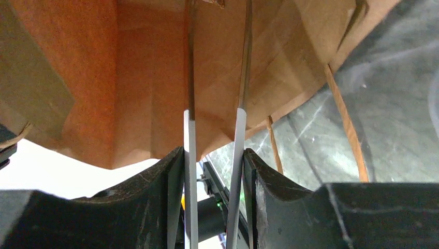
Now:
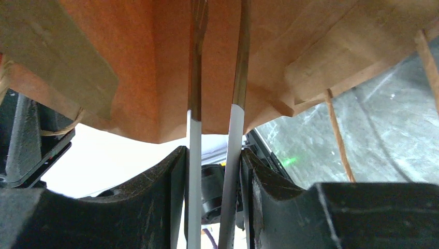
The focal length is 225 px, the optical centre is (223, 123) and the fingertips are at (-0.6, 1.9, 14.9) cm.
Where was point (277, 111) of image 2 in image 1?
[228, 137]
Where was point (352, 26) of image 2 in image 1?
[284, 61]
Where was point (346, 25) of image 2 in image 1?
[280, 61]
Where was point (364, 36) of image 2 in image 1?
[293, 70]
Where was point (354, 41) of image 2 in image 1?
[286, 74]
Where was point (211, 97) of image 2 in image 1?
[168, 124]
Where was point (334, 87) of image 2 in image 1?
[274, 114]
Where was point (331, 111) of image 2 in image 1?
[270, 137]
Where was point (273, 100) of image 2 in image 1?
[225, 127]
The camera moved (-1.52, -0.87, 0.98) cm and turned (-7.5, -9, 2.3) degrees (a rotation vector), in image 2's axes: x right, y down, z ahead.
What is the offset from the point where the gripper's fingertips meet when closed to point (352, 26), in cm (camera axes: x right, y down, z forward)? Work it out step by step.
Same point in image 1: (284, 61)
Lens distortion: small, but the shift is too small to rely on once the turn is undone
Depth ≈ 14.8 cm
Right of the camera ≈ 8.6 cm
Down from the camera ≈ -6.5 cm
From the fingertips = (right, down, depth) − fingertips = (8.6, -6.5, 14.8) − (-0.6, 1.9, 14.9) = (9.2, -8.4, -0.1) cm
If I closed now, would that point be between the fingertips? no
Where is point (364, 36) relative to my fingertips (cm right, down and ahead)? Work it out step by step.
Same point in image 1: (293, 70)
Lens distortion: small, but the shift is too small to rely on once the turn is undone
Depth ≈ 14.4 cm
Right of the camera = (x − centre x) × depth ÷ focal length = (364 − 223) × 14.4 ÷ 225 = 9.0 cm
Down from the camera = (y − centre y) × depth ÷ focal length = (36 − 123) × 14.4 ÷ 225 = -5.6 cm
From the fingertips = (right, down, depth) − fingertips = (9.0, -5.6, 14.4) − (-0.6, 1.9, 14.9) = (9.6, -7.5, -0.5) cm
If I closed now, would that point be between the fingertips? no
